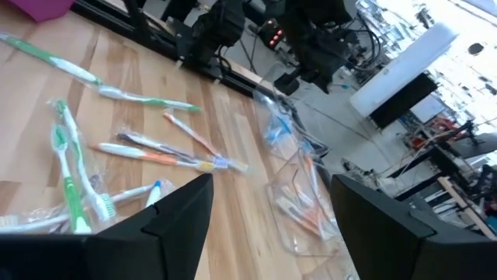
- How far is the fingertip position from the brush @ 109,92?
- 372 mm
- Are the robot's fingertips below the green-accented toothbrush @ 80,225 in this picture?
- Nope
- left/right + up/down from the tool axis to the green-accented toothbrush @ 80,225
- 167 mm left; 99 mm down
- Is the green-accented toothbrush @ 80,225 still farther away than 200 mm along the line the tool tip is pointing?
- Nope
